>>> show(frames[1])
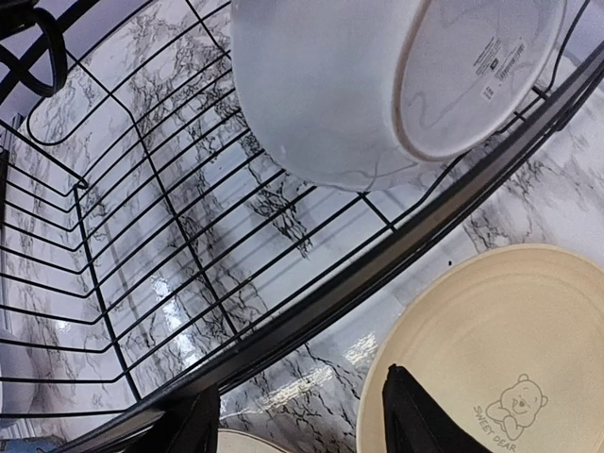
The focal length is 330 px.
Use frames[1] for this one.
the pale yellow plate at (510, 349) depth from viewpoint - 0.161 meters.
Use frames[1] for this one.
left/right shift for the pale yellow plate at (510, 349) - Right: 0.131 meters.
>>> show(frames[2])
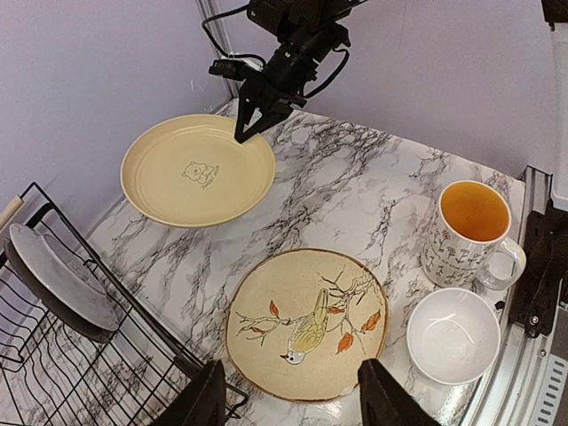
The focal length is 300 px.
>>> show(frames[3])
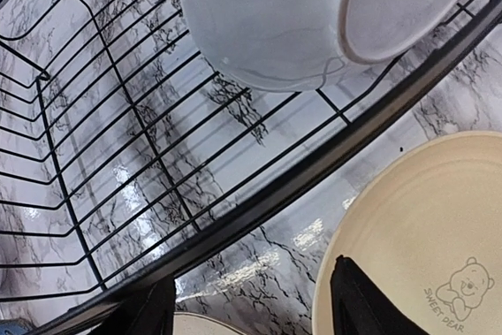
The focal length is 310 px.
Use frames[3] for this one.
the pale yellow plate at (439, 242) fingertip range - 0.137 meters.
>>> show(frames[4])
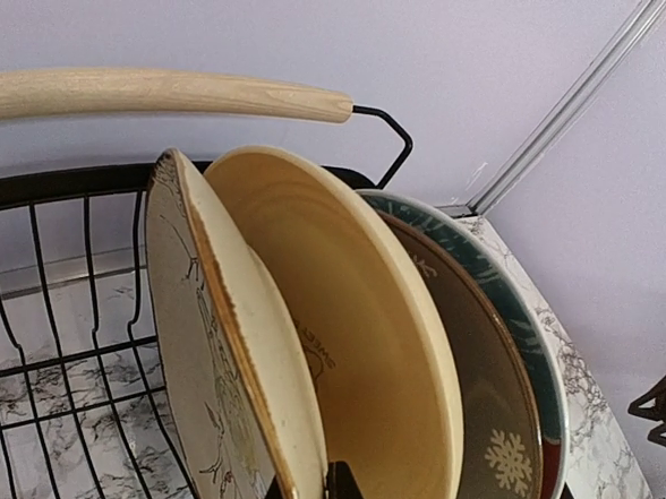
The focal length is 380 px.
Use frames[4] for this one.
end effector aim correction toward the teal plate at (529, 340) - Right: 0.069 meters; up: 0.025 meters.
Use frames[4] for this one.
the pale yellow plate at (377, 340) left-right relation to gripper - Right.
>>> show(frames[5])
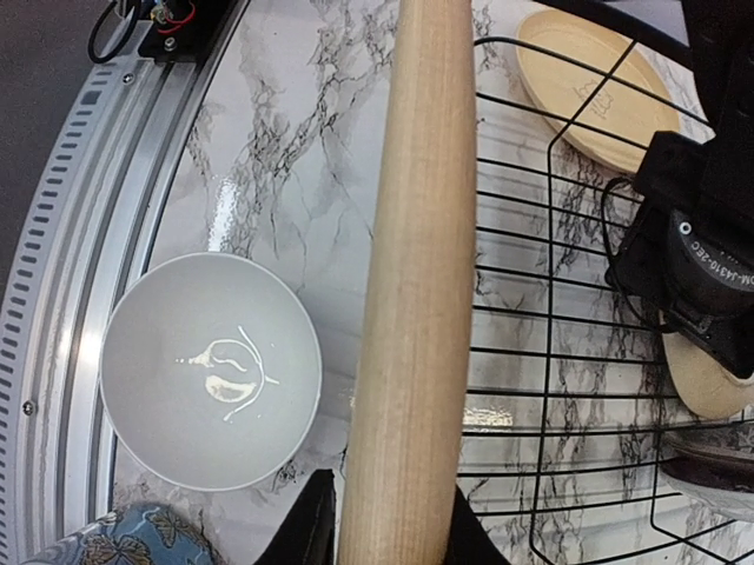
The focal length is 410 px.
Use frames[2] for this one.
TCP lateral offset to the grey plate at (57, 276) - Left: 0.272 meters.
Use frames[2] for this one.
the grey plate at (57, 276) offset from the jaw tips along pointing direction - 0.157 meters.
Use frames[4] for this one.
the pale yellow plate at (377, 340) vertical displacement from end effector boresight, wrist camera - Up: 0.028 meters.
